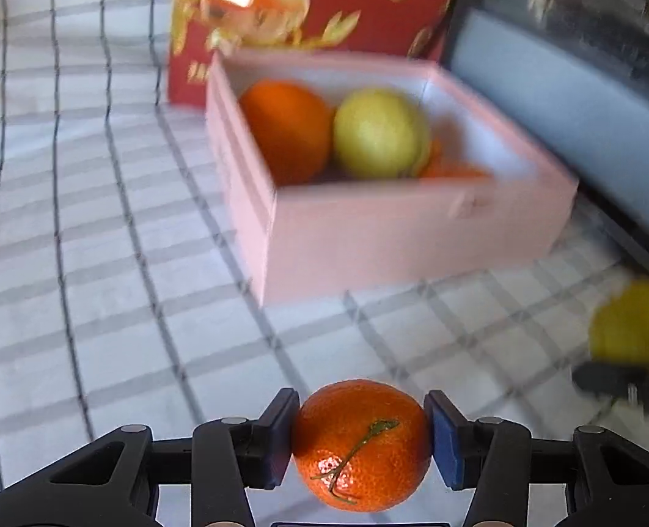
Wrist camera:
### Q: distance between the surface at column 573, row 150 and the surface at column 604, row 128?
Around 3.8 centimeters

### Kindly provide the distance between the surface at column 376, row 222 and the surface at column 427, row 230.
Around 3.3 centimeters

### The surface at column 478, row 42 or the surface at column 273, row 88, which one's closer?
The surface at column 273, row 88

